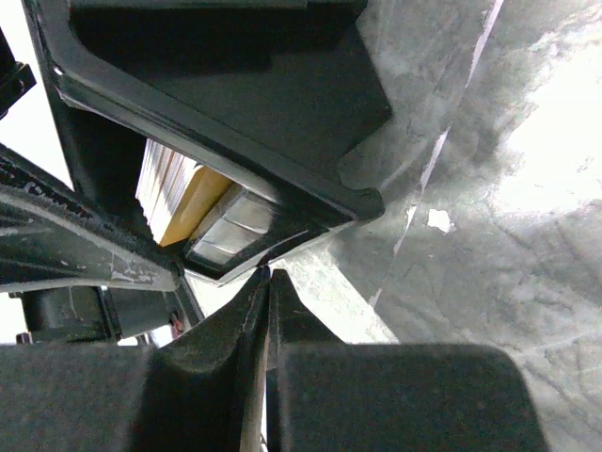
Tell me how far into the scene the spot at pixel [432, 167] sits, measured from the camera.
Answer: Roughly 10.5 centimetres.
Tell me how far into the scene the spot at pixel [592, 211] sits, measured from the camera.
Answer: Roughly 7.6 centimetres.
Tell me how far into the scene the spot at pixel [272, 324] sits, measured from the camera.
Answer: Roughly 9.3 centimetres.
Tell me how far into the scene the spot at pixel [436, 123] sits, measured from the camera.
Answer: Roughly 10.1 centimetres.
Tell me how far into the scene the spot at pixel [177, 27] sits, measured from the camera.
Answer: Roughly 8.2 centimetres.
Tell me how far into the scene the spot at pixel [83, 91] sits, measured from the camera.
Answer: Roughly 7.0 centimetres.
